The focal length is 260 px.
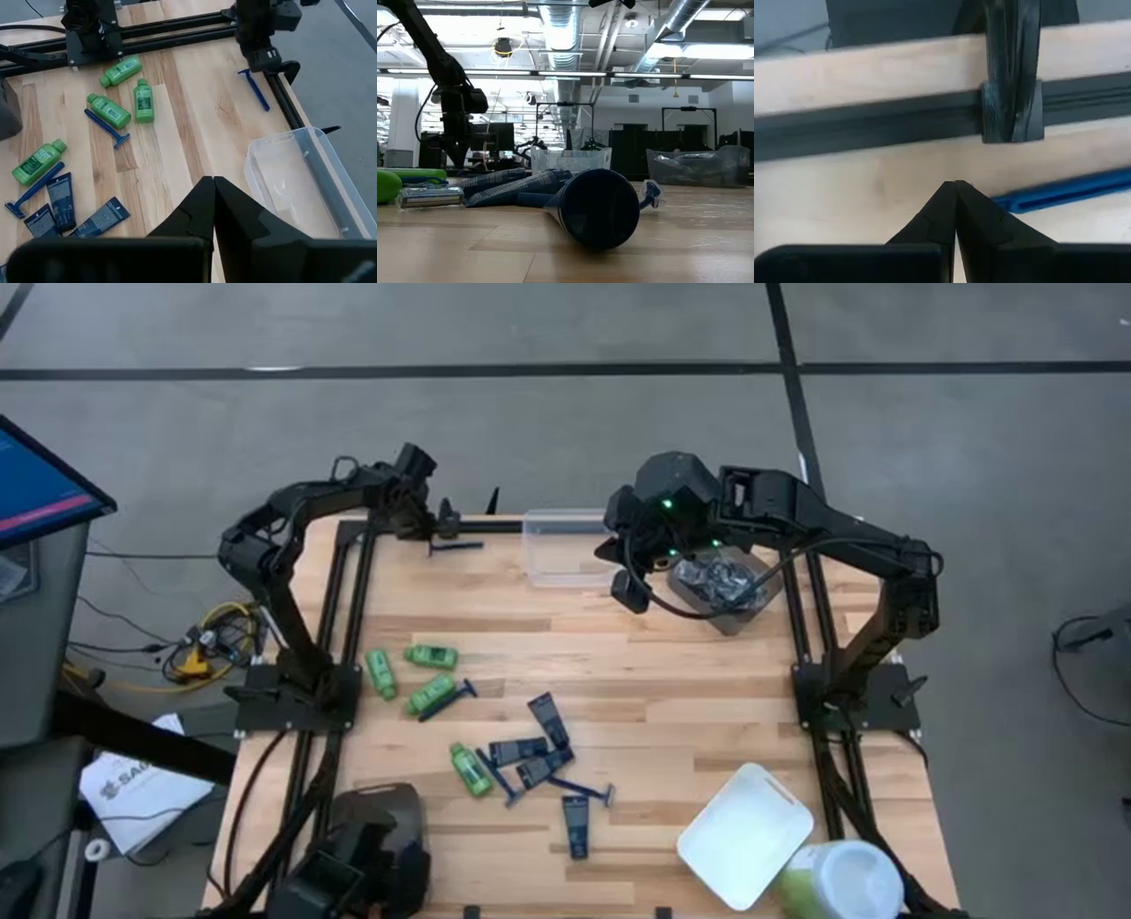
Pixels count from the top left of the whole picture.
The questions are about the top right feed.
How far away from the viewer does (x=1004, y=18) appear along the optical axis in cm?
9.4

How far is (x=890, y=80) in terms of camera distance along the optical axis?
0.407ft

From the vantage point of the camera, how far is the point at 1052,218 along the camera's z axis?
13.7 cm

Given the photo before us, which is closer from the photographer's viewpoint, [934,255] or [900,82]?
[934,255]

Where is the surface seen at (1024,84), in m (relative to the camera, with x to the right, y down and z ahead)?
(0.032, -0.022, 0.100)

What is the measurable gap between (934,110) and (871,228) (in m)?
0.069

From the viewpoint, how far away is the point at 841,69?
121mm

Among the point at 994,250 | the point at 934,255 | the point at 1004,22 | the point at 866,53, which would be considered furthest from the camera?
the point at 866,53

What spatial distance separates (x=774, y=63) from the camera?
0.119 meters

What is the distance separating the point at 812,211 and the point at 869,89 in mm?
68

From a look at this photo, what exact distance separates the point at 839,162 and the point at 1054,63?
4.67 inches

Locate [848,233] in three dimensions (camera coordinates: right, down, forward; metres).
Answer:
(-0.049, 0.047, 0.129)

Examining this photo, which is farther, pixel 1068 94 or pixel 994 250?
pixel 1068 94

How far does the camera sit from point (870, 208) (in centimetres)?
12.9

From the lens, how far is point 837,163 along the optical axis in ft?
0.412

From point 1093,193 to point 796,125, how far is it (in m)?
0.147

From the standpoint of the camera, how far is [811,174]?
0.411 feet
